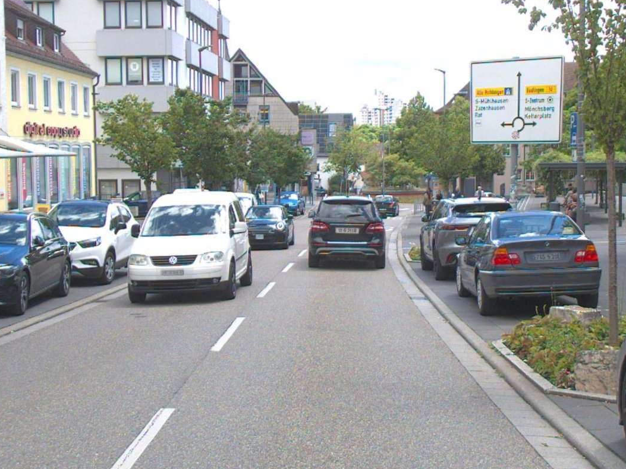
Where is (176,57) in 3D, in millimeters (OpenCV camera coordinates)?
(-9364, -11557, 65971)

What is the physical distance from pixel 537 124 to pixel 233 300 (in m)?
10.4

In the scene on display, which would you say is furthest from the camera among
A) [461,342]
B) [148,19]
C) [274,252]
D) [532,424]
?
[148,19]

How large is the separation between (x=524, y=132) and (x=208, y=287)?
1067cm

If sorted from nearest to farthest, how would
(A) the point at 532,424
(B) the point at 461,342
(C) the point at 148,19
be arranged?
(A) the point at 532,424 < (B) the point at 461,342 < (C) the point at 148,19

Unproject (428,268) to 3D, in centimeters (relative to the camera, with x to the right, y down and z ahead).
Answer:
(279, 79, 2295)

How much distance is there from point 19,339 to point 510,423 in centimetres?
713

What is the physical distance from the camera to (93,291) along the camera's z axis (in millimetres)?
18660

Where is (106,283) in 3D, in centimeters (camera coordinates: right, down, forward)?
(-422, 95, 1977)

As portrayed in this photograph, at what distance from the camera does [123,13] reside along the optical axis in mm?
65091

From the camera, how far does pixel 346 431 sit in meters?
6.89

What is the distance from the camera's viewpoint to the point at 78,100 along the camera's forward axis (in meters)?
50.7

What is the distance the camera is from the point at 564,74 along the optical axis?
22720 mm

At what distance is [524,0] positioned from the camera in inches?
390

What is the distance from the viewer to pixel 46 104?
46.1 meters

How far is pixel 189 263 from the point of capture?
52.6 ft

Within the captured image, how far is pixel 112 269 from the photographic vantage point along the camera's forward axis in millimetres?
19909

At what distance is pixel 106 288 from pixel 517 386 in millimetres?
11964

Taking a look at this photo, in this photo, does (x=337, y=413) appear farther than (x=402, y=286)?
No

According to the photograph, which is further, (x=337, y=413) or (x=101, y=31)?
(x=101, y=31)

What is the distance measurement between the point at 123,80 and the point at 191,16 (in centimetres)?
960

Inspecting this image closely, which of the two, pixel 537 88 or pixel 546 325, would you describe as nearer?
pixel 546 325

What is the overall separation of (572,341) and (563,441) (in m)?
3.19
